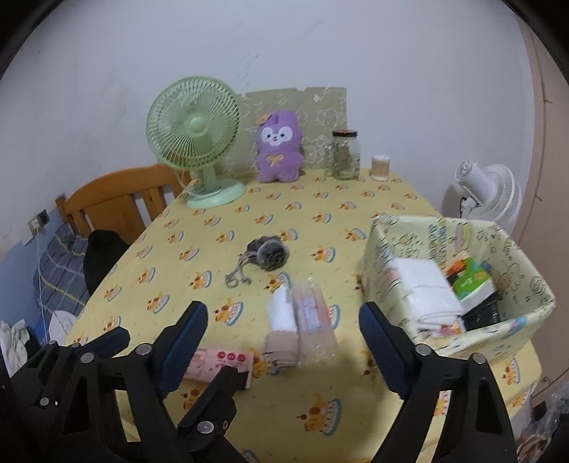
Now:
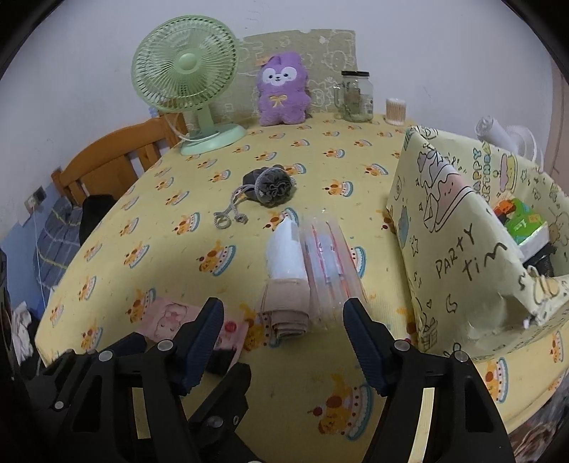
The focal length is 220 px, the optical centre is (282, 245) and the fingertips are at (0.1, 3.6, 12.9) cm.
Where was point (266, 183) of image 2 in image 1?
[266, 253]
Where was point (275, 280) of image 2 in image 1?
[274, 331]
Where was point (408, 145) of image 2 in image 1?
[371, 233]
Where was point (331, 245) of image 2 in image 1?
[314, 306]
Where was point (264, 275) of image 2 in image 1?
[266, 327]
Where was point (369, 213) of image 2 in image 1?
[345, 276]
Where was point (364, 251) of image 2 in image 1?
[339, 308]
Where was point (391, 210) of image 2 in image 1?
[361, 276]
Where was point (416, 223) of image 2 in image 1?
[373, 292]
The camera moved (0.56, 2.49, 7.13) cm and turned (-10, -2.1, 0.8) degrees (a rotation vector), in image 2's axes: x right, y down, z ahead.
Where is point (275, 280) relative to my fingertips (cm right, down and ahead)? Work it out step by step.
Match in image 1: (274, 331)
Lens distortion: small
Corrected for the turn = (274, 331) rotated by (10, 2.1, -0.8) degrees = (283, 289)
Shift in y = 289 − 280 = 9 px, too small to triangulate
Depth by eye ≈ 14.9 cm
Right of the camera = (x − centre x) × depth / focal length = (275 − 282) × 14.9 / 220 = -0.5 cm
Down from the camera = (y − centre y) × depth / focal length = (280 − 245) × 14.9 / 220 = 2.4 cm
From the fingertips = (right, down, depth) − fingertips = (-0.5, 2.4, 14.9) − (0.1, 3.6, 12.9) = (-0.6, -1.2, 2.0) cm
Between the fingers? no
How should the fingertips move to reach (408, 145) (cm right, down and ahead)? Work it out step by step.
Match in image 1: (371, 233)
Lens distortion: too large to triangulate
Depth by eye ≈ 13.1 cm
Right of the camera ≈ 9.3 cm
Down from the camera ≈ -7.4 cm
From the fingertips = (right, down, depth) − fingertips = (9.3, -7.4, 13.1) − (0.1, 3.6, 12.9) = (9.2, -11.0, 0.2) cm
Between the fingers? no
